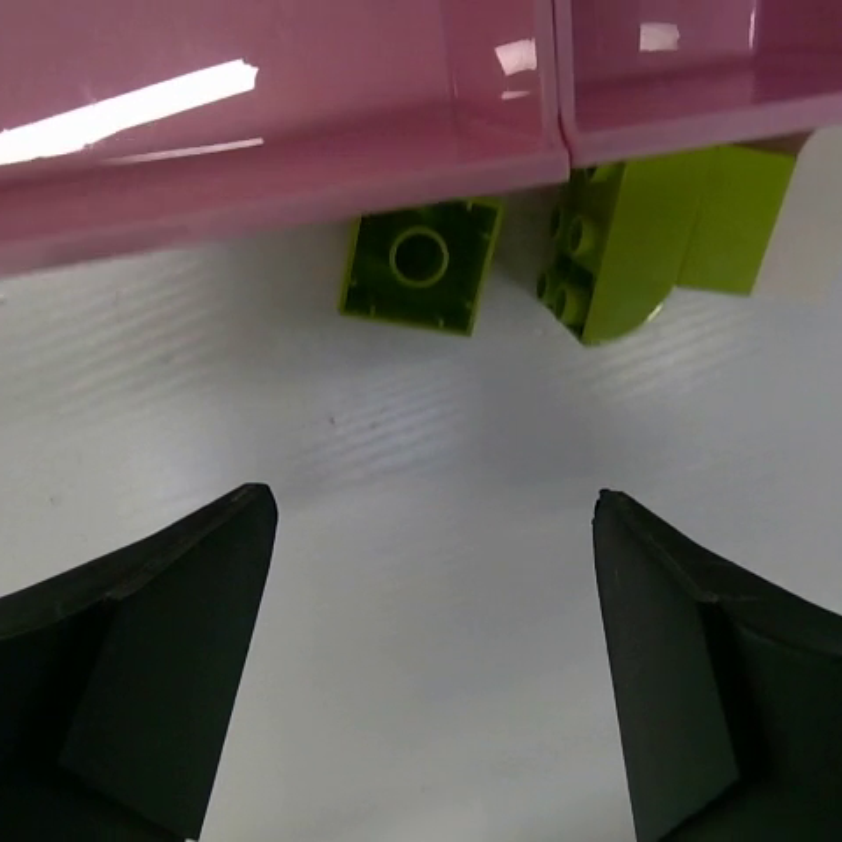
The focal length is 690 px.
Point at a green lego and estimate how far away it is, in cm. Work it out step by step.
Position in the image: (420, 262)
Edge pixels: (354, 245), (488, 269)
Size in pixels = √((488 − 354)² + (269 − 245)²) = 136 px
Real size ≈ 3.0 cm
Distance from the camera = focal length × real size ÷ size in pixels = 690 × 3.0 ÷ 136 = 15.2 cm
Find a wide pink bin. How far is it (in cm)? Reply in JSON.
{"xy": [64, 132], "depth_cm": 14.7}
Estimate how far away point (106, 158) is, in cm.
15.0
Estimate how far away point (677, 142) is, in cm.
10.0
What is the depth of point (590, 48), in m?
0.156
